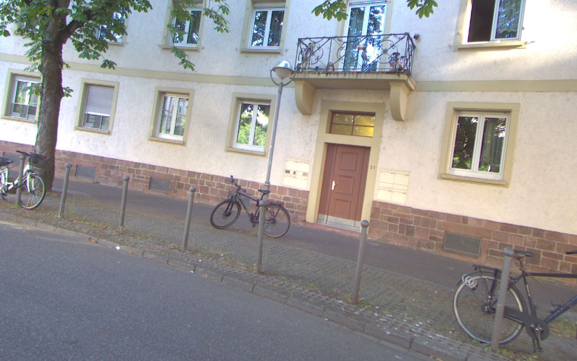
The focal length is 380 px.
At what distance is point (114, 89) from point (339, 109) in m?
8.03

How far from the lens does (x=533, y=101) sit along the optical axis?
8004 millimetres

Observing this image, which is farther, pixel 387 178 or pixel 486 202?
pixel 387 178

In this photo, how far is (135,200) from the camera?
36.6 feet

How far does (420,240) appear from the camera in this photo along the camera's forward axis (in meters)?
9.06

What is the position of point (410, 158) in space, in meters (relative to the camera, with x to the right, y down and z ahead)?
(3.05, -0.54, 9.37)

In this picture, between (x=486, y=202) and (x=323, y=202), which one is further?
(x=323, y=202)

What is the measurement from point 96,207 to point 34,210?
4.63 feet

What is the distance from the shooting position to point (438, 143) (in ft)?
29.6

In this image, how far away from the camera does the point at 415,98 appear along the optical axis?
9370mm

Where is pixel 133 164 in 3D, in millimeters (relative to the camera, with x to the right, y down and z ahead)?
(-5275, -525, 12933)

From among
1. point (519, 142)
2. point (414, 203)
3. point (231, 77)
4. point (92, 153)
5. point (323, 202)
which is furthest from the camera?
point (92, 153)

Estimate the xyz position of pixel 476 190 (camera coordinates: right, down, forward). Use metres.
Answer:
(4.29, 0.22, 8.53)

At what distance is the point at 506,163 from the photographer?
8.22 metres

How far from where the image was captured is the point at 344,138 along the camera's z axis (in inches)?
402

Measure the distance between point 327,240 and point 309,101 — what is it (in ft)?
12.8

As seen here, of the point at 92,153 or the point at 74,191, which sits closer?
the point at 74,191

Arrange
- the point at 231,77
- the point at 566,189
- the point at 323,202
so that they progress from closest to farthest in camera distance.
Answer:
the point at 566,189 < the point at 323,202 < the point at 231,77

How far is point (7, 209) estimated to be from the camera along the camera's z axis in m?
7.57

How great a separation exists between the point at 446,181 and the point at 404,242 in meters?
1.73

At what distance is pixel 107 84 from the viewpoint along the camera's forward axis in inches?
522

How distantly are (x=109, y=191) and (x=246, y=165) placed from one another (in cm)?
453

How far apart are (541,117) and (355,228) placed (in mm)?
4952
